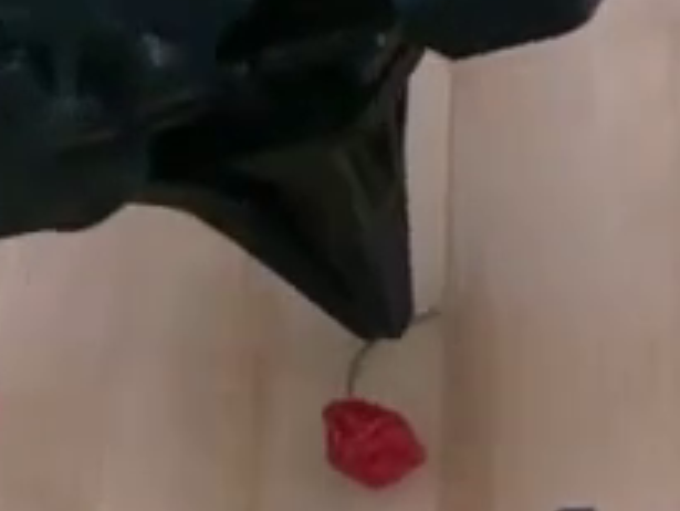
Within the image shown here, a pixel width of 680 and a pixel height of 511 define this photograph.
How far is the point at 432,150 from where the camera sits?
1.070 ft

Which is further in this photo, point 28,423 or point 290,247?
point 28,423

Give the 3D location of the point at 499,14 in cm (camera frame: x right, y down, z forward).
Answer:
(2.8, -4.1, 18.6)

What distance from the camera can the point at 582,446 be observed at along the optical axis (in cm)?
25.7

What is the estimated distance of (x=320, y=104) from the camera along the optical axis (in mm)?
237

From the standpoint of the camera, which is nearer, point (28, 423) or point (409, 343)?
point (409, 343)

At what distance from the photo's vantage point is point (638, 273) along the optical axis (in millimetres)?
278

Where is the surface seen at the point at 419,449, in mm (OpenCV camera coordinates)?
(21, 49, 271)

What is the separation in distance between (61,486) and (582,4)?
0.646 feet

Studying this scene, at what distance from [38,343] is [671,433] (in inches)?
7.33

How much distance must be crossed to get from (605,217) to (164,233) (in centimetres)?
13.3

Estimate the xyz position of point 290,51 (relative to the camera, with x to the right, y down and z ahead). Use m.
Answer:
(-0.008, -0.040, 0.223)

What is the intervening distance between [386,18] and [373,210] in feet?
0.194

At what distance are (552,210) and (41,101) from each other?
157mm

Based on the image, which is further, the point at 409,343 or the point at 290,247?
the point at 409,343

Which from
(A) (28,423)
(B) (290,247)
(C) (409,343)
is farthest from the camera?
(A) (28,423)

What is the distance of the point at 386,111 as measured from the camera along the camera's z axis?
0.244 m

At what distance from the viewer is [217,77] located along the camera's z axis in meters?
0.215

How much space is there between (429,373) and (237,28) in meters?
0.106

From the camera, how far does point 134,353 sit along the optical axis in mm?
321

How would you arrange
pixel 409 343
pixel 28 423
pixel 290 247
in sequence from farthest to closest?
pixel 28 423
pixel 409 343
pixel 290 247

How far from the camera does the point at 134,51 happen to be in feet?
0.606

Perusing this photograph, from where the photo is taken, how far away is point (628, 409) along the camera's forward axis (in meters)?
0.258
